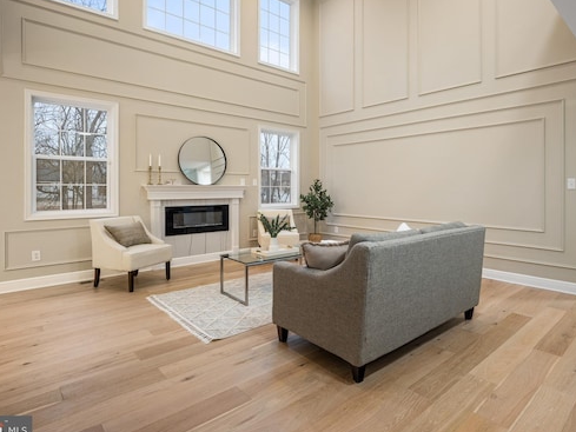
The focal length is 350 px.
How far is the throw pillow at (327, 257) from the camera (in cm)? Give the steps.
Endpoints: (300, 250), (348, 249)
Real size ≈ 31.8 cm
Size in pixels = √((348 − 300)² + (250 − 249)²) = 48 px
Distance from the camera = focal length × real size / size in pixels = 350 × 31.8 / 48 = 231.9 cm
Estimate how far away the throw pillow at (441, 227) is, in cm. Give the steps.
Endpoints: (420, 231), (465, 223)
Real size ≈ 36.6 cm
Size in pixels = √((465 − 420)² + (231 − 223)²) = 46 px
Distance from the camera = focal length × real size / size in pixels = 350 × 36.6 / 46 = 278.5 cm
